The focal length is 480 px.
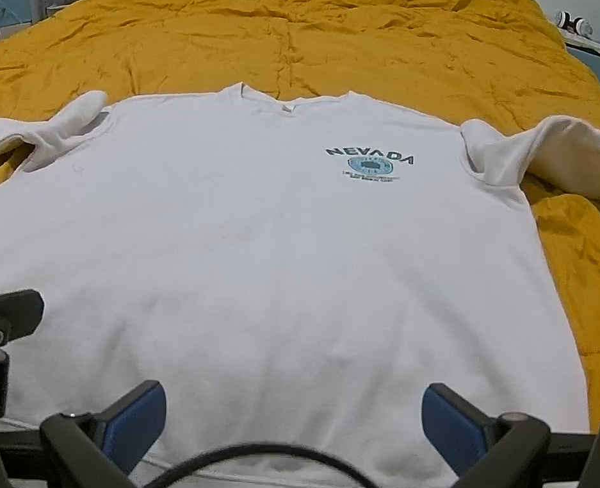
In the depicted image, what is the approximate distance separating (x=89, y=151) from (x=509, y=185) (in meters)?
0.449

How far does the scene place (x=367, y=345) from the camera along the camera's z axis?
10.73 inches

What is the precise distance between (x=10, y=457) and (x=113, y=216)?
323 mm

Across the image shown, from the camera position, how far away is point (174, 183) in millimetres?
438

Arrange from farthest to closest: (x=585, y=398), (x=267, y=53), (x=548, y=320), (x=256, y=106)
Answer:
(x=267, y=53) → (x=256, y=106) → (x=548, y=320) → (x=585, y=398)

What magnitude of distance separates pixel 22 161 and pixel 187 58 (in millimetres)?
443

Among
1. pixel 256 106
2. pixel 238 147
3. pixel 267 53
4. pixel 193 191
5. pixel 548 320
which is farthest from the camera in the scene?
pixel 267 53

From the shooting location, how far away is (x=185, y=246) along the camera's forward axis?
0.347 m

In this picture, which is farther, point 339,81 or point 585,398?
point 339,81

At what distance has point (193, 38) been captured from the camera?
965 millimetres

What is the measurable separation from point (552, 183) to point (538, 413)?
34.7 centimetres

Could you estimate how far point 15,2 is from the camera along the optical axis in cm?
174.3

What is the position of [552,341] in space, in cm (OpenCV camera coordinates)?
(16.0, 5.9, 26.9)

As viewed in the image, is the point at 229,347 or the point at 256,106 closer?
the point at 229,347

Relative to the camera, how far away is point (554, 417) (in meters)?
0.226

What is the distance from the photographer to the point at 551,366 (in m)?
0.253

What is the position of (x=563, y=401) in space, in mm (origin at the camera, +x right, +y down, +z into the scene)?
(151, 87, 232)

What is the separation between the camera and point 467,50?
0.967 metres

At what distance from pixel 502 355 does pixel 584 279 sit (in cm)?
15.2

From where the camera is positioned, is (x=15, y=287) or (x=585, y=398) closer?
(x=585, y=398)

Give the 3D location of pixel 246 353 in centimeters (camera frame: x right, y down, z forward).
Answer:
(-3.0, 6.2, 26.7)

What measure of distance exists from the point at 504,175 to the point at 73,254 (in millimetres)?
386

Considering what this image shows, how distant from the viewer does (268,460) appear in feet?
0.781
